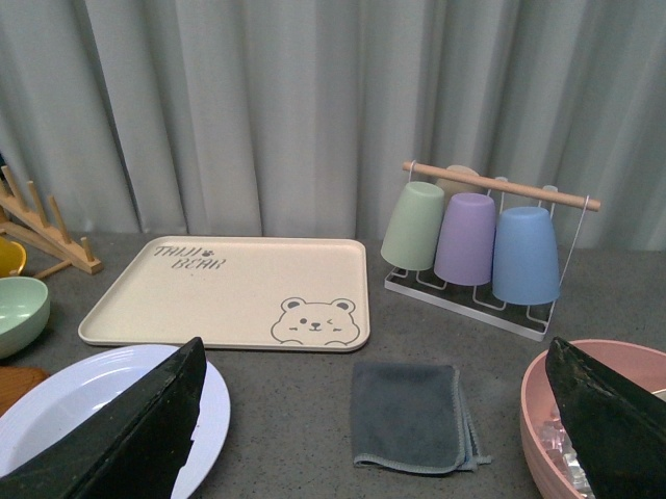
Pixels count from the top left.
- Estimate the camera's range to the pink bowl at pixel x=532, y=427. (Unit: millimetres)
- The depth is 319 mm.
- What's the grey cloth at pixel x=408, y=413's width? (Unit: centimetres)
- Something like 12.5 cm.
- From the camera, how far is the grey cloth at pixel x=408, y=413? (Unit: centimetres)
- It's 43.0 cm away.
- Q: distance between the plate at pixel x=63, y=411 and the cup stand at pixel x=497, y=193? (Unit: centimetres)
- Roughly 57.6 cm.
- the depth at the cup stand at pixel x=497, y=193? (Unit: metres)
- Roughly 0.573 m.
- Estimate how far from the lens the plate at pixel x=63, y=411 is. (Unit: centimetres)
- I'd estimate 41.1 cm.
